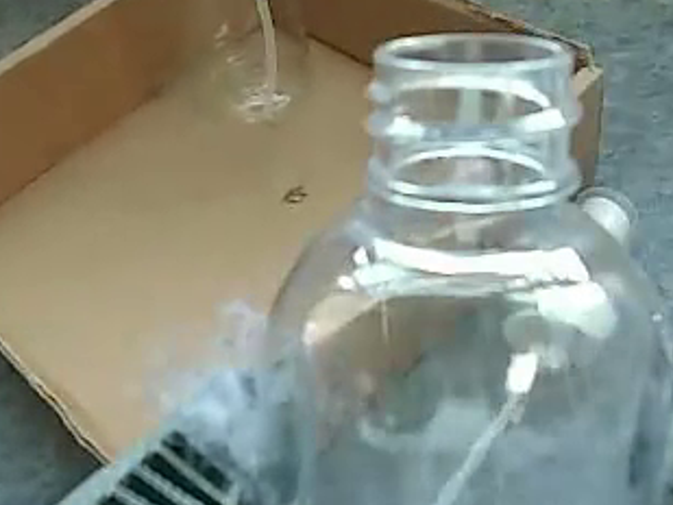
> How far away from the viewer does the surface at (621, 138) sit, in centimeters?
about 28.8 cm
> How far away from the viewer does the surface at (40, 310) sit, in centimeters?
about 28.4 cm
> How far away from the viewer does the surface at (288, 20) sit, in centimeters?
about 30.2 cm
> How far away from the viewer does the surface at (539, 20) sit, in centimeters?
about 33.0 cm
> How far away from the viewer does the surface at (9, 214) sit, in centimeters?
about 31.2 cm
> How far away from the viewer does the surface at (27, 68) sit, in centimeters?
about 29.9 cm
> In this picture, how far from the camera is the surface at (181, 236), in centimeters?
about 29.3 cm
> For the log: distance between the surface at (539, 20) and the surface at (288, 20), in centimeters?
about 8.8 cm
